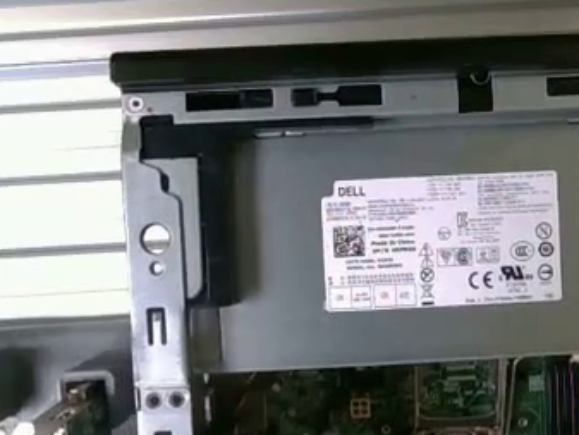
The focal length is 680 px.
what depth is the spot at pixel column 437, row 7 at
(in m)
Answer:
0.379 m
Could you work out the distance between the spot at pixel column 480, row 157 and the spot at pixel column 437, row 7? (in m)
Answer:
0.184 m
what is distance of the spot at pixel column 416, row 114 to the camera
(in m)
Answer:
0.215 m
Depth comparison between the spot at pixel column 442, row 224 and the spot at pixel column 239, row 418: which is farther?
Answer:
The spot at pixel column 239, row 418
